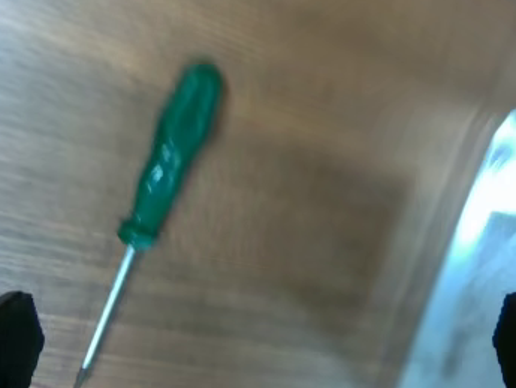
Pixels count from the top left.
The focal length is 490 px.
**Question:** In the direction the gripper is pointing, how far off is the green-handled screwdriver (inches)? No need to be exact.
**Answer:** 4in.

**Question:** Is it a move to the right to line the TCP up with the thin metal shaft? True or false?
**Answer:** False.

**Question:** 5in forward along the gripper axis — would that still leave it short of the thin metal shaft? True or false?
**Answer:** False.

